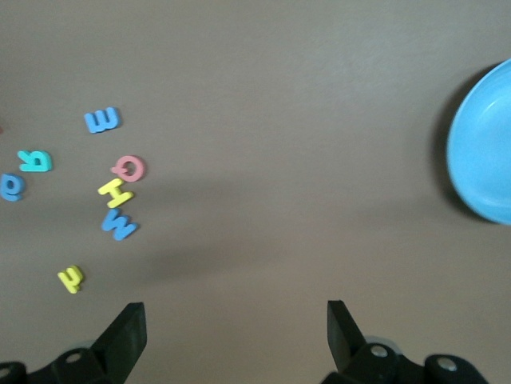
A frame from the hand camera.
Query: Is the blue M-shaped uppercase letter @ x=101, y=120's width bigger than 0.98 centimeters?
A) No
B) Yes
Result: B) Yes
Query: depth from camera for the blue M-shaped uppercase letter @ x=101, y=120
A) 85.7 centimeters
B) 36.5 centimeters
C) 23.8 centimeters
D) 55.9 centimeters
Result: B) 36.5 centimeters
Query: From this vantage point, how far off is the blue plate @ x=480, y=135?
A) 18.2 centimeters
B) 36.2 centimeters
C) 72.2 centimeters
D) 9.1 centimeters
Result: B) 36.2 centimeters
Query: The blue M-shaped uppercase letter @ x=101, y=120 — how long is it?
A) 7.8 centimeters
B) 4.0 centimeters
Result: B) 4.0 centimeters
